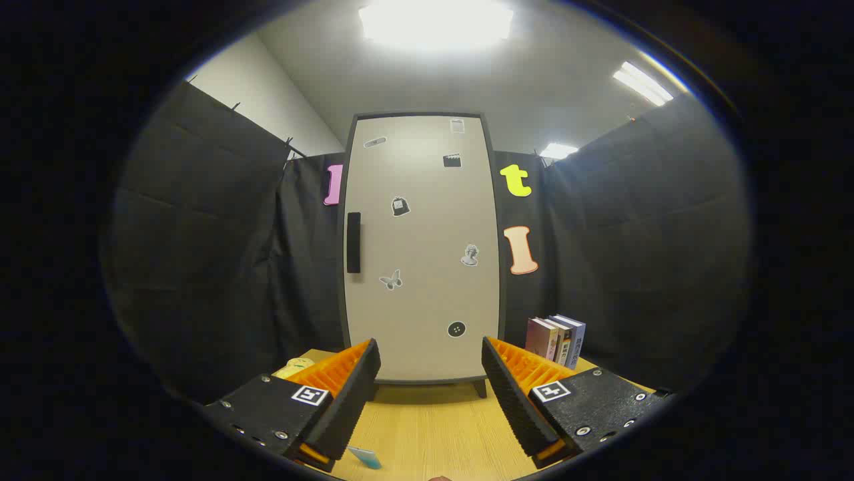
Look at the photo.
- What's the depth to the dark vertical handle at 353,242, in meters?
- 0.420m.
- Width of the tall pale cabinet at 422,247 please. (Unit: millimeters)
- 321mm.
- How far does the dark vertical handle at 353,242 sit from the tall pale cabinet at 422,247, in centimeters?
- 14.1cm.
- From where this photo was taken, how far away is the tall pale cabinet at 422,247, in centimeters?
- 44.4cm.
